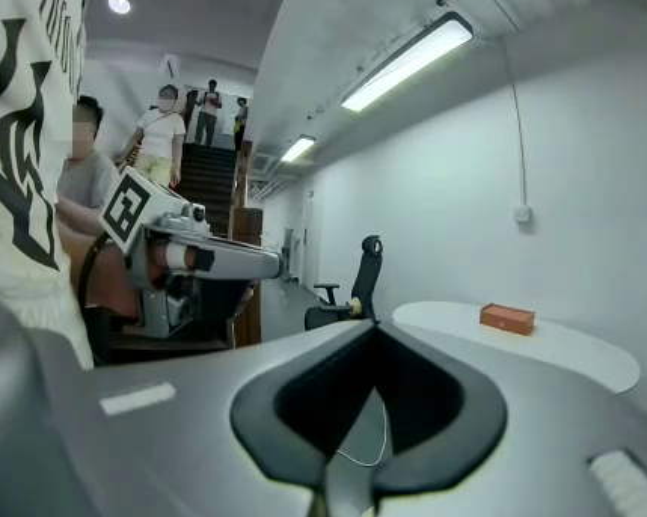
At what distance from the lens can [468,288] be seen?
1339 millimetres

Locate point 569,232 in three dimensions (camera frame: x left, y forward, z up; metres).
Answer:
(-1.183, 0.715, 0.064)

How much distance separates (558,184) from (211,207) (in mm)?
3778

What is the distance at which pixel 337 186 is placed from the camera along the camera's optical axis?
10.534 ft

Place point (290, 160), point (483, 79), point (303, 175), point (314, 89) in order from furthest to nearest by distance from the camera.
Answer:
point (303, 175) > point (290, 160) > point (314, 89) > point (483, 79)

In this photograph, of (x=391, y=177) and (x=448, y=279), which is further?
(x=391, y=177)

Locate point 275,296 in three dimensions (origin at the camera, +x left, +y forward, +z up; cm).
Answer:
(84.6, 412.7, -66.4)

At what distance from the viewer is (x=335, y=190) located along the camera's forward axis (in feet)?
10.65

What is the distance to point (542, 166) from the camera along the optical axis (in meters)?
0.79

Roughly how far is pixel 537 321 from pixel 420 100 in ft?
6.35

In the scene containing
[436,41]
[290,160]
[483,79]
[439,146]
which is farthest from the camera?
[290,160]

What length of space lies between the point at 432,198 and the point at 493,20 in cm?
135.8

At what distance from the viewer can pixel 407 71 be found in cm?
102.9

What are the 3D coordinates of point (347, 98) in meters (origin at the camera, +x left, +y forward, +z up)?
(-0.140, 1.498, 1.234)

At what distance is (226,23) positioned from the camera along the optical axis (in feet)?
10.73

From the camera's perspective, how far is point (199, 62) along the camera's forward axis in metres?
4.28

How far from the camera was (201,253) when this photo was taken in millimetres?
208

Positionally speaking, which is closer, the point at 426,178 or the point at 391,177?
the point at 426,178

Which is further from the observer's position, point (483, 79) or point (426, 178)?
point (426, 178)

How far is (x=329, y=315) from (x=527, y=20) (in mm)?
2641

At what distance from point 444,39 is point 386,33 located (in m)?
0.60

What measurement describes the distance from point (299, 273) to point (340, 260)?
1.97 m

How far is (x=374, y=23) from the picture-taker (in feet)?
3.20
